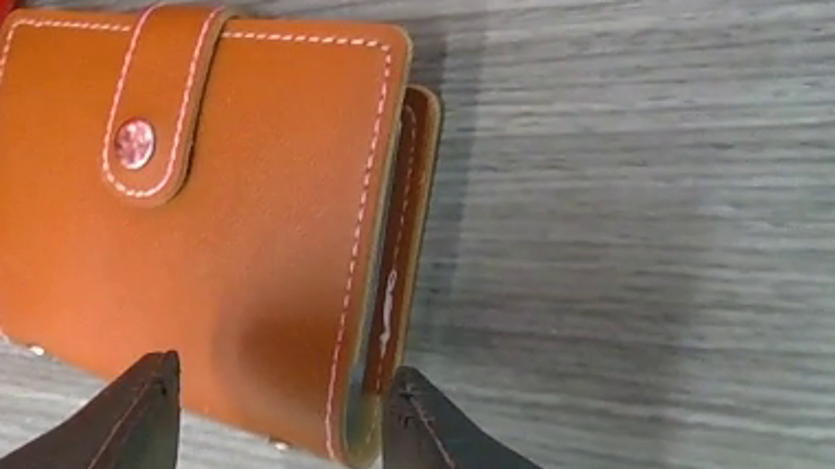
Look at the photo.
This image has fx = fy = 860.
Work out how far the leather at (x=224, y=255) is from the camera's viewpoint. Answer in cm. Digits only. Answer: 16.1
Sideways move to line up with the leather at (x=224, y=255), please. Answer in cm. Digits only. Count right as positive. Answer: -1.0
